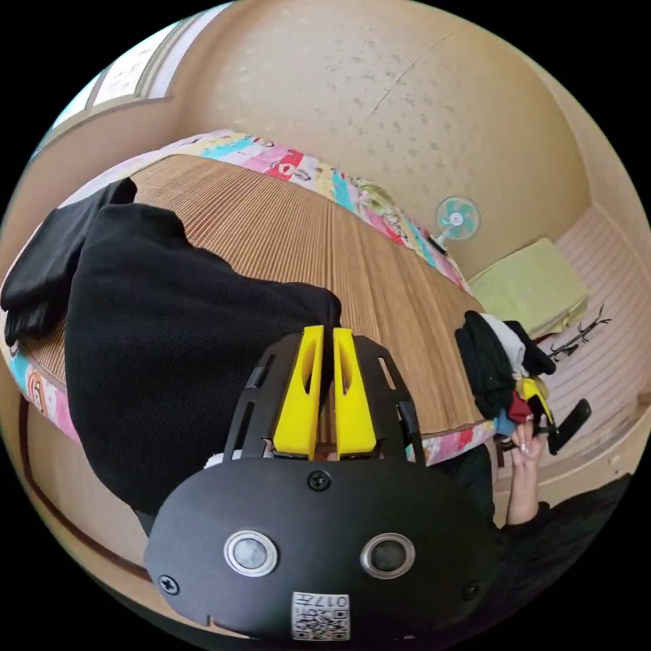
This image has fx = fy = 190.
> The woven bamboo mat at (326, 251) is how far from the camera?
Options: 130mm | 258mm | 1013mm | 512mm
512mm
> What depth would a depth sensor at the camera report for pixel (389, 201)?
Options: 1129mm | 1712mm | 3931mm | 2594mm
1129mm
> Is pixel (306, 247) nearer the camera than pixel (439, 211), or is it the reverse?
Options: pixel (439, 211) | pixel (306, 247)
pixel (306, 247)
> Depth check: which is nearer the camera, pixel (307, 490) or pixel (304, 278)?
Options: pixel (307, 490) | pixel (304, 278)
pixel (307, 490)
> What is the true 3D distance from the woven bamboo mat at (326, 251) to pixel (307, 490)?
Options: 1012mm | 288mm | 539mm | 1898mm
539mm
